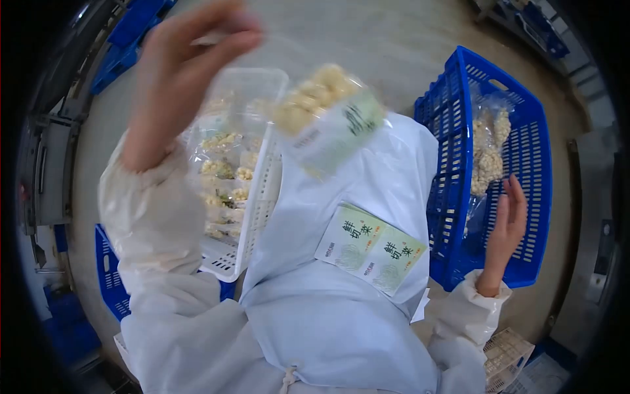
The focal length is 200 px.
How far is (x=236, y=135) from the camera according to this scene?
2.002 ft

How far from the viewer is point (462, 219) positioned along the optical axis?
361mm

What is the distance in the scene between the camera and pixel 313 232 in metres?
0.337

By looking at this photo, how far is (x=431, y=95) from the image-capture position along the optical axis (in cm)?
56.7

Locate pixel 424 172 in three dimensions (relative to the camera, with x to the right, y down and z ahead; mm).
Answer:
(173, -44, 305)

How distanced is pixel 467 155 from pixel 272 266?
474mm

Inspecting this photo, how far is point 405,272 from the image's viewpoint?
0.331 meters

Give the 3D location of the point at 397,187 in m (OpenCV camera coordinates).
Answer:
(0.122, -0.019, 0.305)

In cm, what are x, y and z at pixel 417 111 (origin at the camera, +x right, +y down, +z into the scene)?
(40.4, -36.6, 71.4)

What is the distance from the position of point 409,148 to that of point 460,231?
23.9cm

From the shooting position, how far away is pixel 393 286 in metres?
0.344

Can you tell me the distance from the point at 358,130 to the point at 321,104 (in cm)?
5.6

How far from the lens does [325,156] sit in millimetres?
246

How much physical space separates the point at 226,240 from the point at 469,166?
2.727 ft

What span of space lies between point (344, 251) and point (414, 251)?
0.131 meters

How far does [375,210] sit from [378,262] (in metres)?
0.102

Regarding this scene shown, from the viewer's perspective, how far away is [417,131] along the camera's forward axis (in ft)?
0.971

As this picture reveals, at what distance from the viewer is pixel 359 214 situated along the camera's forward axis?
33.8 cm
